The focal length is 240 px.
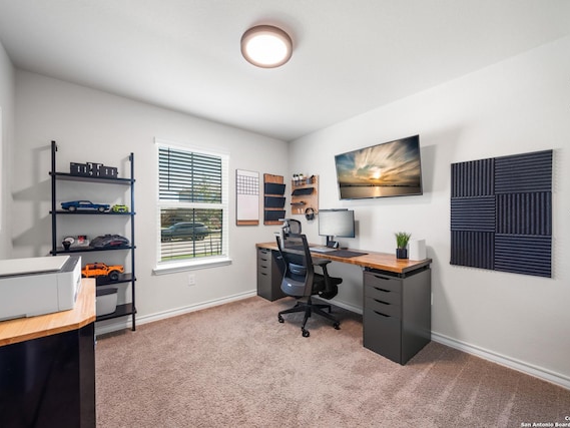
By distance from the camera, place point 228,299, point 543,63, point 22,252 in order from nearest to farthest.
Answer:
point 543,63 < point 22,252 < point 228,299

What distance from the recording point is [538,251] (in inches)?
73.1

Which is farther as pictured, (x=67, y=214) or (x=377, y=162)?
(x=377, y=162)

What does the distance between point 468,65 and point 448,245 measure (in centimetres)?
161

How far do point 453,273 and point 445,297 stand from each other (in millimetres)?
255

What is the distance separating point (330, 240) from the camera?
3.41m

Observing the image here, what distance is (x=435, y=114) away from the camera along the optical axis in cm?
245

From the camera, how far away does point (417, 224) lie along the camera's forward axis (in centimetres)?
259

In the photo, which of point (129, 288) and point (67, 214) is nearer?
point (67, 214)

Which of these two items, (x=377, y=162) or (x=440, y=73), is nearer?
(x=440, y=73)

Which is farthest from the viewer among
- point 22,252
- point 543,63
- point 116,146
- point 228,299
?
point 228,299

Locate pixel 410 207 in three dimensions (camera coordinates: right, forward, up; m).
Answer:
(1.37, 2.65, 0.07)

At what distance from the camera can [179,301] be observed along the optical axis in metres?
3.08

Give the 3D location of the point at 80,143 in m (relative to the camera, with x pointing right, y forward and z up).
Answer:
(-2.06, 2.48, 0.71)

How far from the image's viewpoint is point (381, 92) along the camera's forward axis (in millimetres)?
2594

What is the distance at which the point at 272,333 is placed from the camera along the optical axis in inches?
102

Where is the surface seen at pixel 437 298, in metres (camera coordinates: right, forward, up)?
(1.52, 2.42, -0.84)

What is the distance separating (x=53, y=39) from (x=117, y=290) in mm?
2250

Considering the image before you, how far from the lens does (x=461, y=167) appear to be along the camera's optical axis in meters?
2.25

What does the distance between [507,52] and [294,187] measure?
2.83 metres

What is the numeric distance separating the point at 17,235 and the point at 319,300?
3.44m

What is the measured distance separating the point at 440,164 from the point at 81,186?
11.8 feet

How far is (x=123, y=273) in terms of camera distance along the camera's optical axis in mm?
2684
